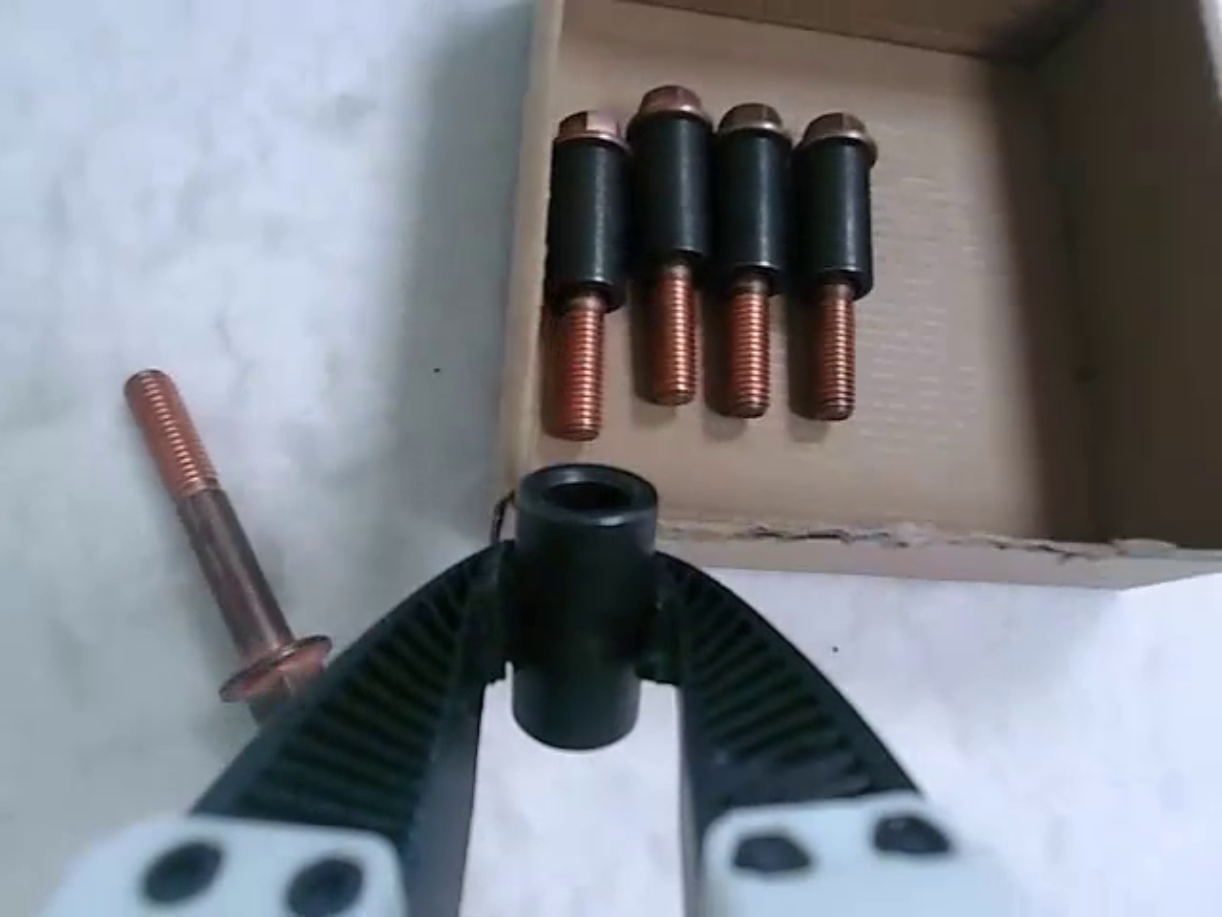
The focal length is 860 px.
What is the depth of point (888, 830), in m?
0.080
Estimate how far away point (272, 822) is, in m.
0.080
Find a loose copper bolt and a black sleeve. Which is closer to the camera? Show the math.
Loose copper bolt: pixel (212, 562), depth ≈ 17.0 cm
Black sleeve: pixel (583, 602), depth ≈ 12.0 cm
Depths: 12.0 < 17.0
Closer: black sleeve
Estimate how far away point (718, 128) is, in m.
0.228
